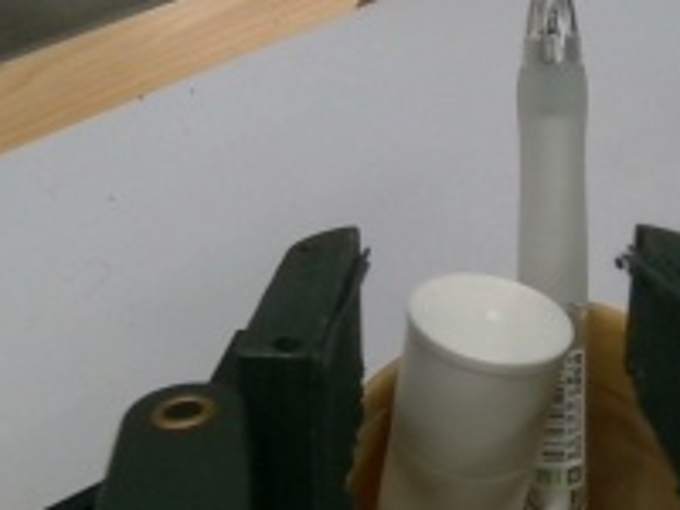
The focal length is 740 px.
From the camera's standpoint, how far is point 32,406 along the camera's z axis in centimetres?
21.6

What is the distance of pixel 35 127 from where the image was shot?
33.4 centimetres

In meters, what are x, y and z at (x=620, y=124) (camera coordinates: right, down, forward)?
(0.110, -0.051, 0.279)

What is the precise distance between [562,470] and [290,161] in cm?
17.9

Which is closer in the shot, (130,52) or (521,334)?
(521,334)

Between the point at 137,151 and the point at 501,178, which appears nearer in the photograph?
the point at 501,178

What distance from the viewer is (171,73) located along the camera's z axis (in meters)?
0.357

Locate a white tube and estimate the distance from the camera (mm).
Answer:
(470,416), 106 mm

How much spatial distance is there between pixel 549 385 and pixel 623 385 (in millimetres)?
17

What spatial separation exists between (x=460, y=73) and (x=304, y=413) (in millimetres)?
257

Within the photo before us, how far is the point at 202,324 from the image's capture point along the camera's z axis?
23.0cm

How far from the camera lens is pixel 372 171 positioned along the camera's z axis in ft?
0.887

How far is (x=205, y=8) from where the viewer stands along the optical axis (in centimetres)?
39.3

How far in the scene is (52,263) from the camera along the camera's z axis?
0.825 ft

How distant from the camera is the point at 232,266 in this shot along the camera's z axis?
0.244 m

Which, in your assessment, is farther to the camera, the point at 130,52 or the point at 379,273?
the point at 130,52

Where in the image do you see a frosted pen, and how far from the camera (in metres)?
[549,161], 0.116 metres

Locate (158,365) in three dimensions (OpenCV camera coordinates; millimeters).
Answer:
(-52, 32, 222)
